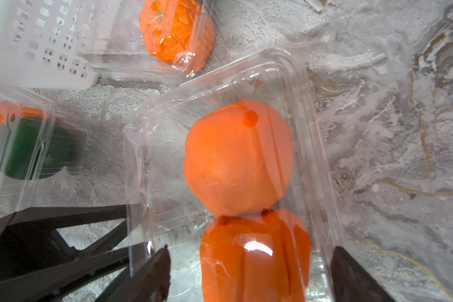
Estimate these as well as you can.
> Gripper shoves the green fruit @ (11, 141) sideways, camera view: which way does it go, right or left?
Left.
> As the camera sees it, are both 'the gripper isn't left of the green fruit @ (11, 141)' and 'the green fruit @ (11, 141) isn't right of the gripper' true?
Yes.
